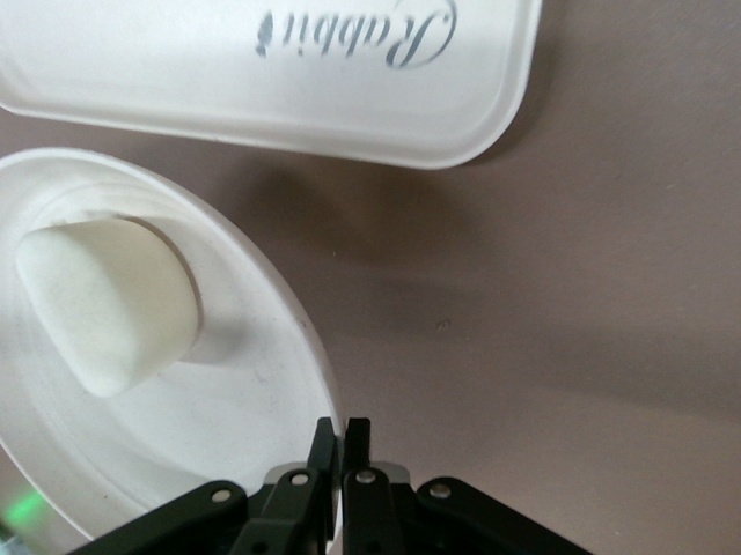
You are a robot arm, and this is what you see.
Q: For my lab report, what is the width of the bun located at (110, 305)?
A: 5.8 cm
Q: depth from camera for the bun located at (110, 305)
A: 16.0 cm
